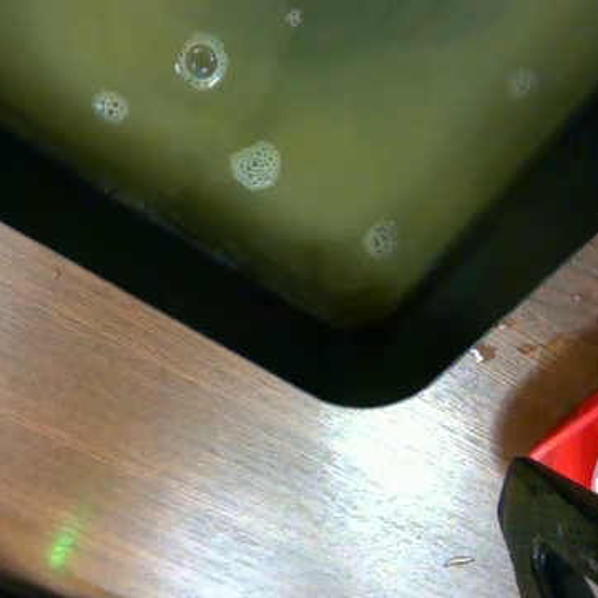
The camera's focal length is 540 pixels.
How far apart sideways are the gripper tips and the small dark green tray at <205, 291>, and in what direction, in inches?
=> Estimate: 0.4 inches to the left.
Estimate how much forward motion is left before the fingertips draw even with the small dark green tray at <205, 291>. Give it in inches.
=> The small dark green tray at <205, 291>: 3.4 inches.
